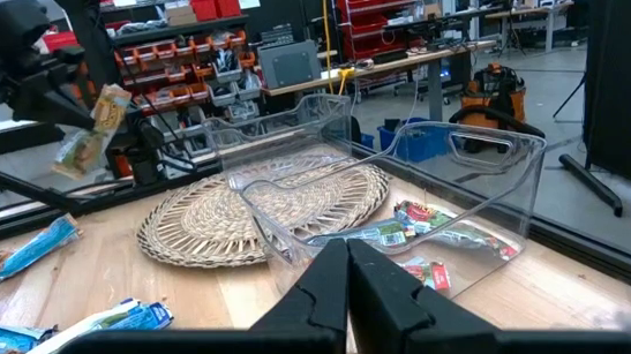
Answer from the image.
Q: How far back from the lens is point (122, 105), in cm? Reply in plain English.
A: The distance from the camera to point (122, 105) is 46.1 cm.
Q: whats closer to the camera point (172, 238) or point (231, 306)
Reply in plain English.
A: Of point (172, 238) and point (231, 306), the camera is closer to point (231, 306).
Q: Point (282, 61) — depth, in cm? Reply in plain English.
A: The distance between the lens and point (282, 61) is 249.8 cm.
